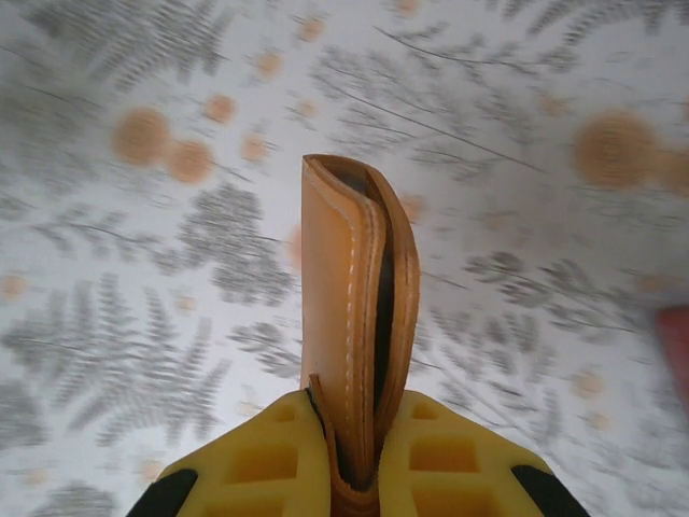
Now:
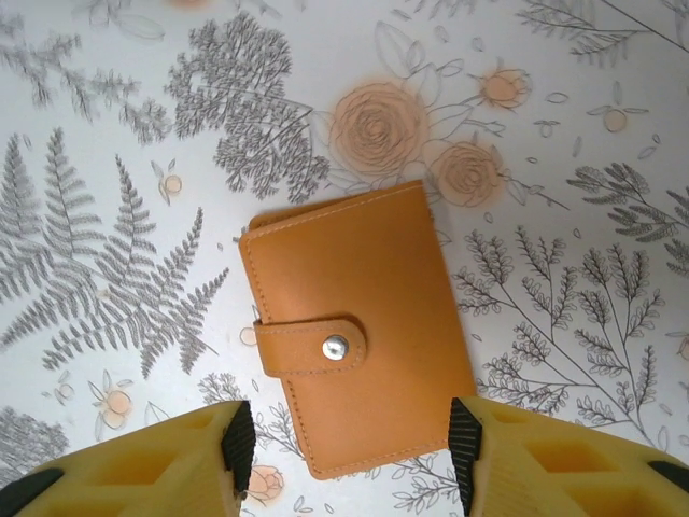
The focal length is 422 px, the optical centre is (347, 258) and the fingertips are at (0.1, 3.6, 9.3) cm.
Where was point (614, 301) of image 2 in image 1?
[514, 355]
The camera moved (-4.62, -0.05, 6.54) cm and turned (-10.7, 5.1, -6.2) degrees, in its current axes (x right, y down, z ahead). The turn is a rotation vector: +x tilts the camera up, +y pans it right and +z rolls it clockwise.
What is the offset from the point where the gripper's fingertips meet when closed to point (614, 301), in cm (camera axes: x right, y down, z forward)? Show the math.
In image 1: (514, 355)
Lens distortion: small
With the camera's turn undone = (514, 355) rotated by (10.7, -5.1, 6.2) degrees = (461, 287)
Shift in x = 461 - 614 = -153 px
Pixels from centre = 461 - 347 = 114 px
Depth = (focal length * move right - pixels from centre * move ahead) / shift = (422 * (-4.62) - 114 * 6.54) / (-153) = (-1949.64 - 745.56) / (-153) = -2695.2 / (-153) = 17.6 cm
Right of the camera ≈ 11.3 cm
Down from the camera ≈ 1.8 cm
From the fingertips = (right, down, depth) - fingertips = (11.3, 1.8, 17.6) - (0.1, 3.6, 9.3) = (11.2, -1.8, 8.3) cm
Between the fingers? no
